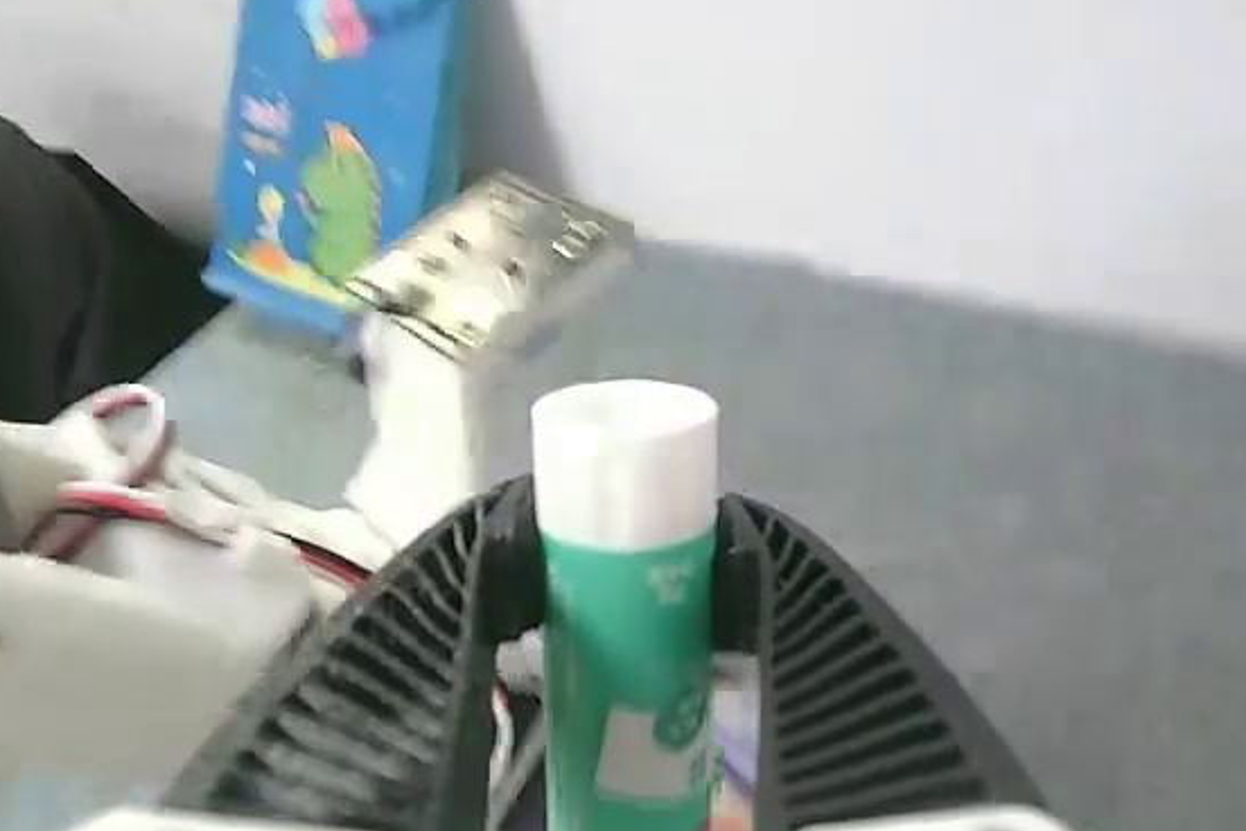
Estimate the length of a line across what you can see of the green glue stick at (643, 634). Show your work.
Real size ≈ 2.0 cm
Edge pixels: (545, 634), (709, 634)
Size in the image = 709 - 545 = 164 px
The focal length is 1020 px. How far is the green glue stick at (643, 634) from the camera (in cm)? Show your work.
Depth = focal length × real size / size in the image = 1020 × 2.0 / 164 = 12.4 cm
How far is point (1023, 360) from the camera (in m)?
0.53
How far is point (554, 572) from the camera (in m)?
0.12
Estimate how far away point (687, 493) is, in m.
0.11
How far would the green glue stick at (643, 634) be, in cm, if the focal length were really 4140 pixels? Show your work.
Depth = focal length × real size / size in the image = 4140 × 2.0 / 164 = 50.5 cm
